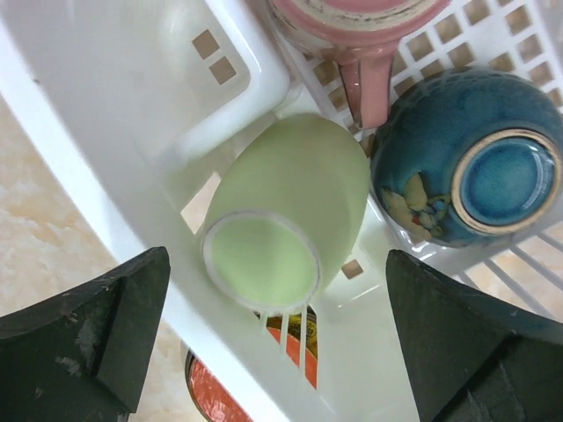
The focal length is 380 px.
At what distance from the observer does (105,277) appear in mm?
111

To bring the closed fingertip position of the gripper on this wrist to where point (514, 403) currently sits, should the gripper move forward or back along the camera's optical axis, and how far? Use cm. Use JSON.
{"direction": "back", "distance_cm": 8.0}

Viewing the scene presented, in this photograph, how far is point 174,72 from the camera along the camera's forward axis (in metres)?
0.268

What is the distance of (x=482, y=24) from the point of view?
0.246 meters

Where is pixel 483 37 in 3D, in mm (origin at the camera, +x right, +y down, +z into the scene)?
(132, -113, 248)

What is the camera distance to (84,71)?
0.156 meters

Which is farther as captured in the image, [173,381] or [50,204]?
[173,381]

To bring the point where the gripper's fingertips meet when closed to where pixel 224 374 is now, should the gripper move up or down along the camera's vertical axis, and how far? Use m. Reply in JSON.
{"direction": "down", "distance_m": 0.056}

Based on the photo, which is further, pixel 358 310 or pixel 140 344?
pixel 358 310

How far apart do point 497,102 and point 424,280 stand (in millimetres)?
150

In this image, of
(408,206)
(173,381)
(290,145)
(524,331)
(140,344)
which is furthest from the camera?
(173,381)

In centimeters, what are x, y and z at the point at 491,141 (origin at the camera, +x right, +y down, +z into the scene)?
(11.3, -3.7, 20.5)

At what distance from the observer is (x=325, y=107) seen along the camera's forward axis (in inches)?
10.55

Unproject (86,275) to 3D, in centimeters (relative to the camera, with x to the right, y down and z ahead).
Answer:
(-16.8, 5.6, 32.3)

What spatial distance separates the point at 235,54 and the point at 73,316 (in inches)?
8.87

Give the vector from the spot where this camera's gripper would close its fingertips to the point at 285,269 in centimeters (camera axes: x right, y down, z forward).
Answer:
(0.4, 0.6, 1.4)

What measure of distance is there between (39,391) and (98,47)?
0.151 metres

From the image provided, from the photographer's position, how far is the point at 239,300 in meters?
0.177

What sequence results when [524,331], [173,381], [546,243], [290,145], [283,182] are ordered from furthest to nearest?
[173,381] → [546,243] → [290,145] → [283,182] → [524,331]

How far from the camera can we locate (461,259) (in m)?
0.310

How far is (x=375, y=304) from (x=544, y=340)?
0.272m

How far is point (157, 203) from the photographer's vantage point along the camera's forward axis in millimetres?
175

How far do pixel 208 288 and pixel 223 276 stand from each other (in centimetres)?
1.0

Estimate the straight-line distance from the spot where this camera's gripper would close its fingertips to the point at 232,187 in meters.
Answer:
0.044

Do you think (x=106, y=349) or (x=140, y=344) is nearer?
(x=106, y=349)

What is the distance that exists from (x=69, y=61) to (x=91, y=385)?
0.409 feet

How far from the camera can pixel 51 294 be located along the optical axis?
0.329 m
